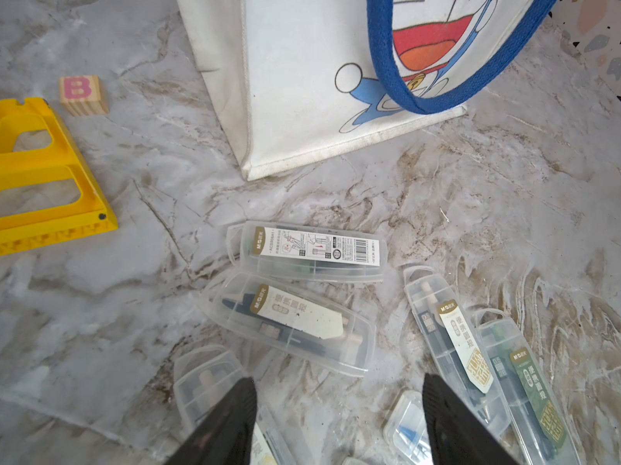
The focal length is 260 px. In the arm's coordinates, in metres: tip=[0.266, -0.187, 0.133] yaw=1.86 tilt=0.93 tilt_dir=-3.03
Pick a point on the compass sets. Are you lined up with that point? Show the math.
Compass sets: at (255, 314)
Where the gripper would land, going straight down: (304, 380)
Offset right in the image: about -0.042 m
Offset up in the image: about 0.045 m
Image right, in the arm's axes = (cos(yaw), sin(yaw)) = (cos(1.86), sin(1.86)) = (-0.285, 0.958)
Image up, in the arm's axes = (-sin(yaw), cos(yaw)) = (-0.958, -0.285)
Move = offset right * image right + offset up * image up = -0.042 * (-0.285, 0.958) + 0.045 * (-0.958, -0.285) = (-0.031, -0.053) m
Goal = tip + move = (0.266, -0.187) + (-0.031, -0.053) = (0.235, -0.240) m
Distance to move = sqrt((-0.031)^2 + (-0.053)^2) = 0.061 m
Lined up (within 0.02 m)? 0.061 >= 0.02, so no
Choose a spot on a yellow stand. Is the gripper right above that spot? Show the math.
Yellow stand: at (34, 181)
Where the gripper would land, going straight down: (304, 380)
Offset right in the image: about -0.226 m
Offset up in the image: about 0.136 m
Image right, in the arm's axes = (cos(yaw), sin(yaw)) = (cos(1.86), sin(1.86)) = (-0.285, 0.958)
Image up, in the arm's axes = (-sin(yaw), cos(yaw)) = (-0.958, -0.285)
Move = offset right * image right + offset up * image up = -0.226 * (-0.285, 0.958) + 0.136 * (-0.958, -0.285) = (-0.066, -0.255) m
Goal = tip + move = (0.266, -0.187) + (-0.066, -0.255) = (0.200, -0.442) m
Distance to move = sqrt((-0.066)^2 + (-0.255)^2) = 0.263 m
Lined up (within 0.02 m)? 0.263 >= 0.02, so no
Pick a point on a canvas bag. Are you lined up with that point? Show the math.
Canvas bag: at (296, 80)
Where the gripper would land, going straight down: (304, 380)
Offset right in the image: about -0.028 m
Offset up in the image: about 0.193 m
Image right, in the arm's axes = (cos(yaw), sin(yaw)) = (cos(1.86), sin(1.86)) = (-0.285, 0.958)
Image up, in the arm's axes = (-sin(yaw), cos(yaw)) = (-0.958, -0.285)
Move = offset right * image right + offset up * image up = -0.028 * (-0.285, 0.958) + 0.193 * (-0.958, -0.285) = (-0.177, -0.082) m
Goal = tip + move = (0.266, -0.187) + (-0.177, -0.082) = (0.089, -0.269) m
Distance to move = sqrt((-0.177)^2 + (-0.082)^2) = 0.195 m
Lined up (within 0.02 m)? 0.195 >= 0.02, so no
